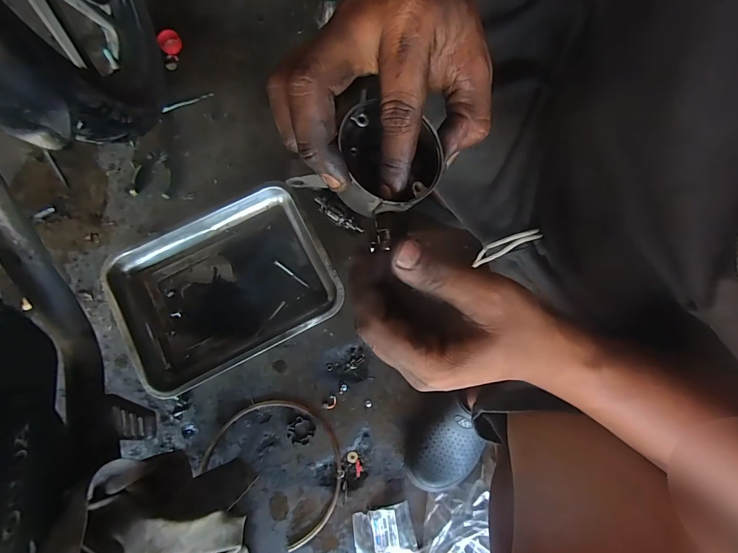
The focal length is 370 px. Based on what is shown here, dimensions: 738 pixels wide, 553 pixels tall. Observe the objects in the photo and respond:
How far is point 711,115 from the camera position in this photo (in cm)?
17.7

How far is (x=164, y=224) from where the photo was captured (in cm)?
65.8

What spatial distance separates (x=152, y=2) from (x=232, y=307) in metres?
0.625

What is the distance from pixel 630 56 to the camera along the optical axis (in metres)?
0.216

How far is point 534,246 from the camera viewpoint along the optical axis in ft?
1.157

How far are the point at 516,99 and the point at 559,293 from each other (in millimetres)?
191

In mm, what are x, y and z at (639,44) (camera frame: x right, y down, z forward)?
(152, -131, 207)

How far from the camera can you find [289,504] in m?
0.579

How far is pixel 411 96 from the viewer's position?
17.4cm

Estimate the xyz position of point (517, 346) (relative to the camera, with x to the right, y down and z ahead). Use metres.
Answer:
(0.078, 0.037, 0.194)

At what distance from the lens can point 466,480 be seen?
575mm

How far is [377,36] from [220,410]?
0.596 meters

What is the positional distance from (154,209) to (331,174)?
0.609 meters

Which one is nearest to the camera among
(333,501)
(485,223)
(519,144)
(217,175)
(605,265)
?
(605,265)

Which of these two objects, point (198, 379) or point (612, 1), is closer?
point (612, 1)

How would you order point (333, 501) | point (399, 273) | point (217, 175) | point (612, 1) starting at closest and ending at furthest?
point (399, 273) < point (612, 1) < point (333, 501) < point (217, 175)

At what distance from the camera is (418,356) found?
0.191 meters

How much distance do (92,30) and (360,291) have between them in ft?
2.833

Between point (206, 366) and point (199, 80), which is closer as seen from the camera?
point (206, 366)

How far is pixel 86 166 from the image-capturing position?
2.192 ft

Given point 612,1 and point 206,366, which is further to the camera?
point 206,366

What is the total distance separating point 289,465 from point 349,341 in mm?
215

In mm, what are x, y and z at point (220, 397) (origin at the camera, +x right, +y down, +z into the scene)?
(-245, 200, 605)
